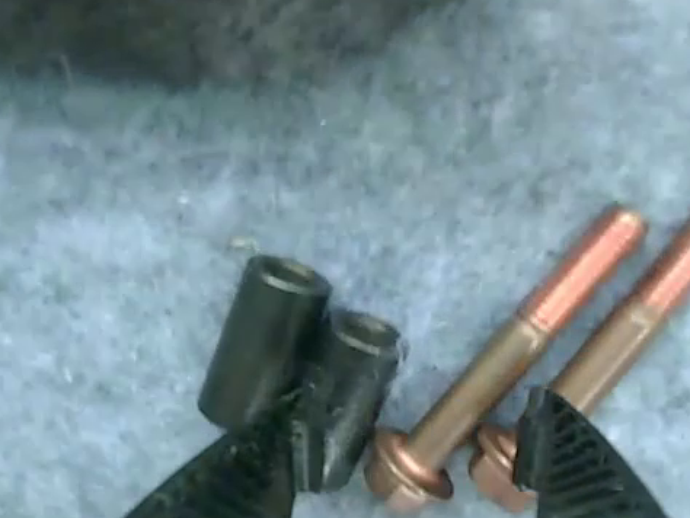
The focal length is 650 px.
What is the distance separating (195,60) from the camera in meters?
0.13

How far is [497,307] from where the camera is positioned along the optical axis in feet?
0.43

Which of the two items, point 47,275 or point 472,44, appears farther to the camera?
point 47,275

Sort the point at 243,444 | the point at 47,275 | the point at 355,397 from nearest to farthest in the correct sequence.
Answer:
the point at 243,444 < the point at 355,397 < the point at 47,275

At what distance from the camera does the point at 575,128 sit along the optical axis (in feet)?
0.40

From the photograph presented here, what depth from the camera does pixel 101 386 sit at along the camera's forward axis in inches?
6.04

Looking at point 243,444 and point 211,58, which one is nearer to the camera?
point 243,444

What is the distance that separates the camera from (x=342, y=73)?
0.423 feet

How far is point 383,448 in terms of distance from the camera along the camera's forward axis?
133 millimetres

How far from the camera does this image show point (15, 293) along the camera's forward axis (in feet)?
0.50

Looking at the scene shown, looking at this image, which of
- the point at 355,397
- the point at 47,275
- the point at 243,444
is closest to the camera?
the point at 243,444

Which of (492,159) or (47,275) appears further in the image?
(47,275)

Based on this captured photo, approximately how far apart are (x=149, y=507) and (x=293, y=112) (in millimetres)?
78

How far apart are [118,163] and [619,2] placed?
10.3cm

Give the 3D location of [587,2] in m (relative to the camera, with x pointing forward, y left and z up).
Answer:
(0.118, -0.044, 0.046)

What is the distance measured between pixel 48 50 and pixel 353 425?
9.8 centimetres

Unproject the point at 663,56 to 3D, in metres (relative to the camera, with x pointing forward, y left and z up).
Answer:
(0.118, -0.057, 0.037)

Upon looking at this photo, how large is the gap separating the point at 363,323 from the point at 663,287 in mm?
57

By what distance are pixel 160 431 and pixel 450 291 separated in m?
0.07

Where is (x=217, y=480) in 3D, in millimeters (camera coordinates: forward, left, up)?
(96, 19, -33)

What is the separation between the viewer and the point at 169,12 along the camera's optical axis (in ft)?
0.44

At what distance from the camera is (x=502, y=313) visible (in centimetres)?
13.2

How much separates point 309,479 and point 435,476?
3.3 centimetres
